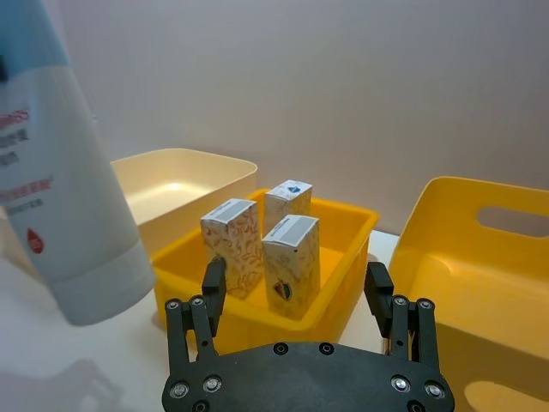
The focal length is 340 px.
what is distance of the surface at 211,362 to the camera 0.118 m.
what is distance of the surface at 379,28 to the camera 0.441 m.
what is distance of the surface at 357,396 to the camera 0.106 m.
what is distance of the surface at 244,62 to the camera 0.558 m.
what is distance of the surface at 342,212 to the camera 0.449 m.
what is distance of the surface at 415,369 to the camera 0.114 m.
